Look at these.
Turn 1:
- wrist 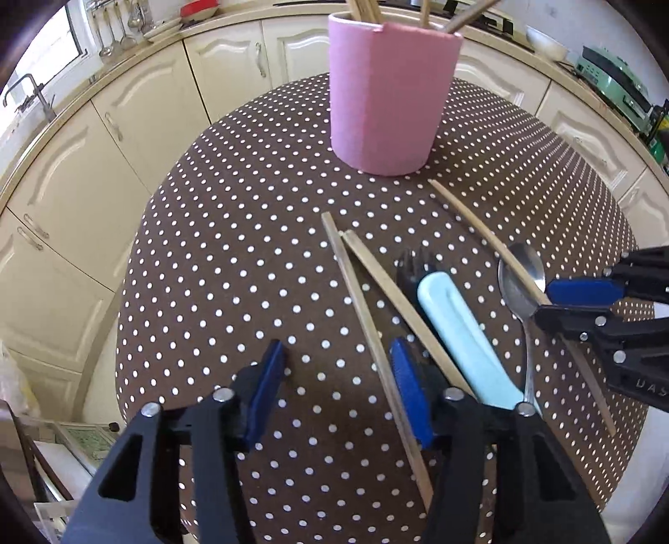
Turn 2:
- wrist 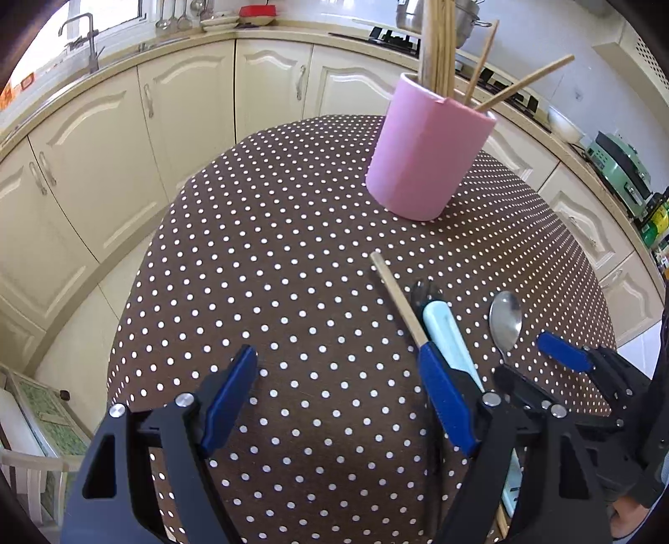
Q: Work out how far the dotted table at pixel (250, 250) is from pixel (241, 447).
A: It's about 12.0 cm.
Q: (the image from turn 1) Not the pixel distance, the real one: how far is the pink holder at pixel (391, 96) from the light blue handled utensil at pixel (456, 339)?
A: It's about 13.0 cm.
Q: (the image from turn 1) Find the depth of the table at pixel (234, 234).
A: The table at pixel (234, 234) sits about 15.0 cm away.
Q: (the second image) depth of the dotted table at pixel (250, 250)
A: 16.4 cm.
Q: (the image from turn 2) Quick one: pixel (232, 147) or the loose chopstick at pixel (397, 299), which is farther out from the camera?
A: The farther one is pixel (232, 147).
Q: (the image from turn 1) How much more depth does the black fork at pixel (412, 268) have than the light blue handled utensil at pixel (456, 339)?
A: About 2.8 cm.
